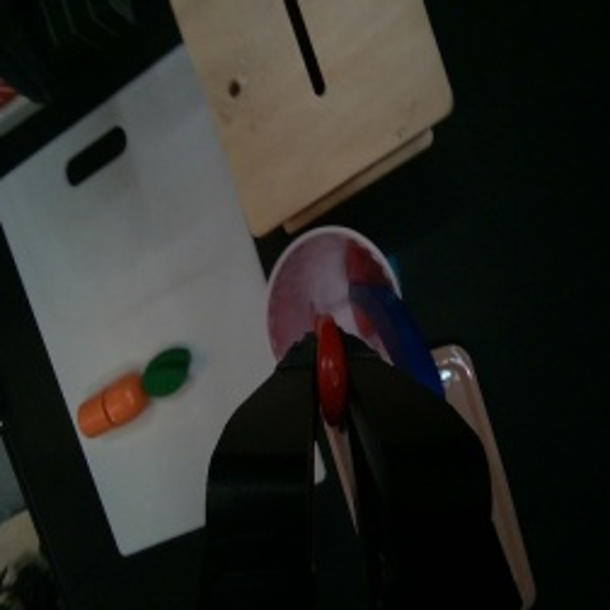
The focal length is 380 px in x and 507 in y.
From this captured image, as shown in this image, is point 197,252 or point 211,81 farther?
point 197,252

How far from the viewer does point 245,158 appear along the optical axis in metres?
0.27

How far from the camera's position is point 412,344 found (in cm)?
23.2

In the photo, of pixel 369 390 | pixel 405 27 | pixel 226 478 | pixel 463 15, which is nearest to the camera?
pixel 226 478

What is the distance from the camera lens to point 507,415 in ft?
1.18

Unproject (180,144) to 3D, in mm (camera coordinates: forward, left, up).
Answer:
(388, 128, 123)

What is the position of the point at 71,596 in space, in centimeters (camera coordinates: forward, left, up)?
(49.0, 30.3, -28.3)

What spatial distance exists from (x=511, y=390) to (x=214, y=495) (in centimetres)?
35.8

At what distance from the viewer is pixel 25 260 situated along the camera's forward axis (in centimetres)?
44.0

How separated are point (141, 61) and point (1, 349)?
0.32m

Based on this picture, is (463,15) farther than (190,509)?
No

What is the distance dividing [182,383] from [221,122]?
21.9cm

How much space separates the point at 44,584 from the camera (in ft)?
1.62

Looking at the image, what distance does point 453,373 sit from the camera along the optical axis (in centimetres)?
36.2

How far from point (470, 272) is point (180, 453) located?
341 mm

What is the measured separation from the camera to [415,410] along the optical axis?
3.32 inches

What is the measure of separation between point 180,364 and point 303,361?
1.031 ft

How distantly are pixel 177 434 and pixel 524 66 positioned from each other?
43.8cm

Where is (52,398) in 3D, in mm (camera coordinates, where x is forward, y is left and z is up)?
(458, 307, -85)

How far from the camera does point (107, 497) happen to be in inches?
18.08

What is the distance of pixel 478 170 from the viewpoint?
340 mm

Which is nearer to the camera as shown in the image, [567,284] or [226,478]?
[226,478]

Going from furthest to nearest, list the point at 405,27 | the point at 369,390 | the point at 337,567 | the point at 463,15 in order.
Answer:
1. the point at 337,567
2. the point at 463,15
3. the point at 405,27
4. the point at 369,390
